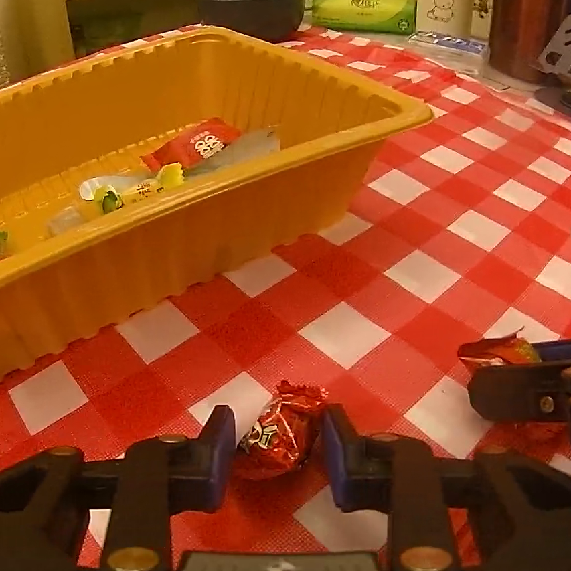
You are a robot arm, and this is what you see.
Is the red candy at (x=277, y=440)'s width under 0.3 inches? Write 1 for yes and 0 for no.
0
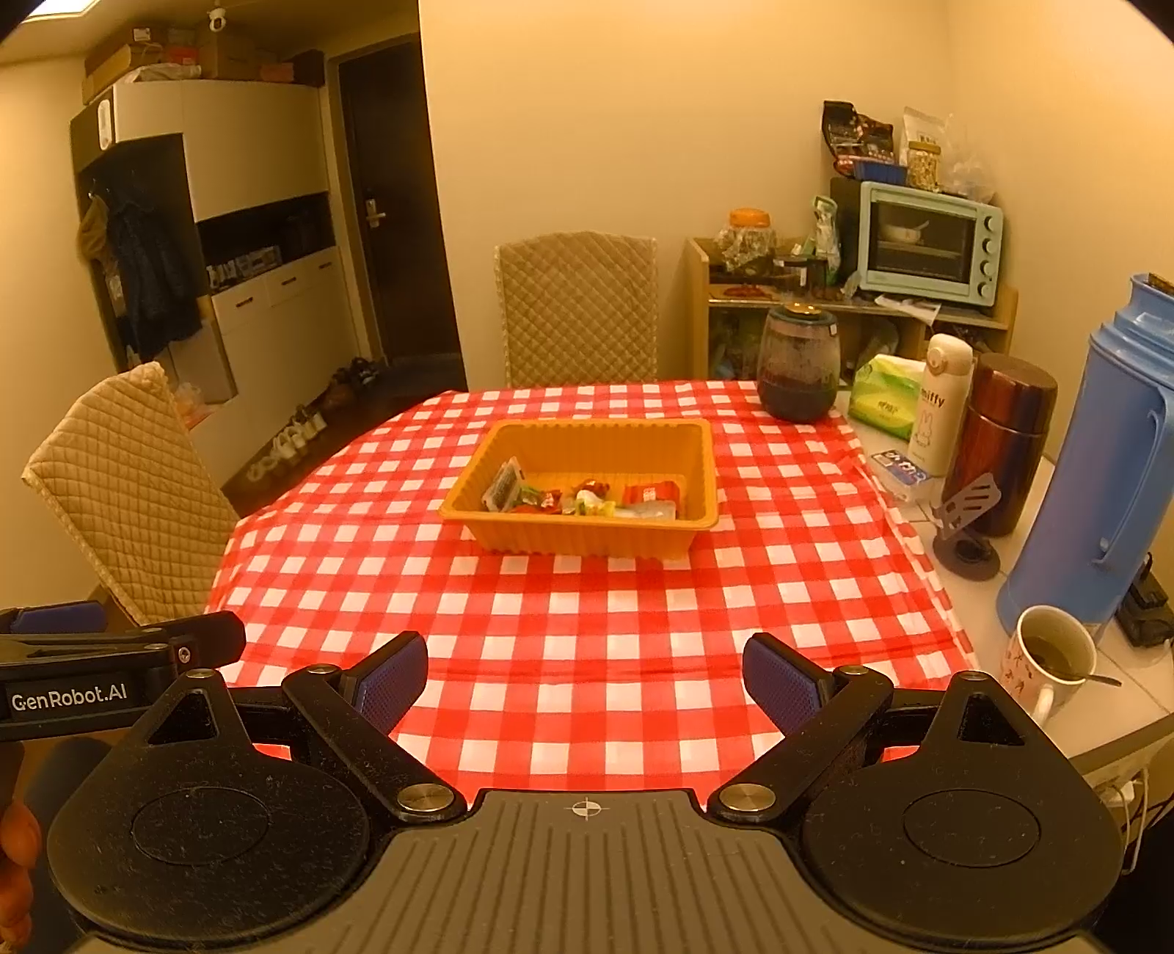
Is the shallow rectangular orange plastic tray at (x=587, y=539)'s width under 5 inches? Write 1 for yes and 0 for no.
0
